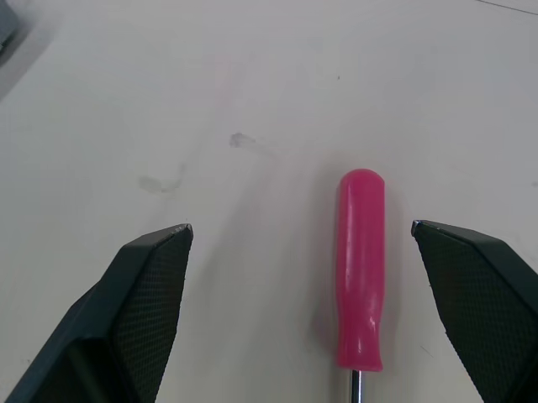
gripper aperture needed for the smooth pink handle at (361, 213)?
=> That'd be about 1.9 centimetres.
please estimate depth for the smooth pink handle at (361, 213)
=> 13.9 centimetres from the camera.
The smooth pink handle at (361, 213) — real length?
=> Roughly 8.1 centimetres at its longest.
